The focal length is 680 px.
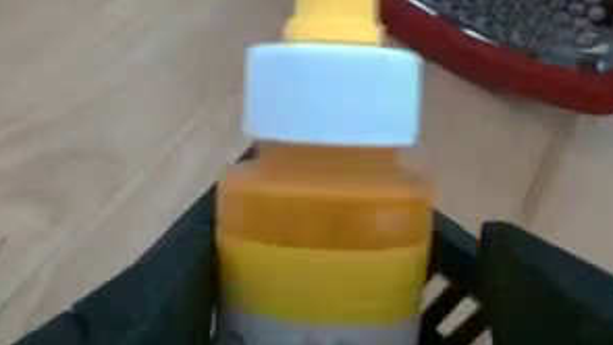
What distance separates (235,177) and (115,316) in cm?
2.8

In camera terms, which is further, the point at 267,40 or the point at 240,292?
the point at 267,40

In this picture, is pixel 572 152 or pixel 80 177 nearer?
pixel 80 177

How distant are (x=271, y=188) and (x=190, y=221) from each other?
19mm

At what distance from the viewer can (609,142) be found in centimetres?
22.3

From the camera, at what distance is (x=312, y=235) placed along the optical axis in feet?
0.296

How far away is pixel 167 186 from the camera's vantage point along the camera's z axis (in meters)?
0.174

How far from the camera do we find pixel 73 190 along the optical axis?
0.166 metres

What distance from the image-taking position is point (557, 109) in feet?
0.743

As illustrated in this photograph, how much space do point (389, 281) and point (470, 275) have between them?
0.038 metres

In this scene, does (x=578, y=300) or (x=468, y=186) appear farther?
(x=468, y=186)

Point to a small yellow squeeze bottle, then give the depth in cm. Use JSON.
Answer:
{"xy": [314, 248], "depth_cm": 9.0}

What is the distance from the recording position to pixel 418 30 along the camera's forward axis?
0.730 ft

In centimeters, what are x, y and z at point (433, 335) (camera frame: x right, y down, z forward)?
(2.6, 3.4, 14.5)

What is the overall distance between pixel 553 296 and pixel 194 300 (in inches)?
1.75

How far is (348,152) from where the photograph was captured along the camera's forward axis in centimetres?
9.3

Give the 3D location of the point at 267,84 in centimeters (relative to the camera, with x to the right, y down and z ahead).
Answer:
(-0.6, -1.2, 9.2)

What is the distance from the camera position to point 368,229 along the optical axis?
0.090m
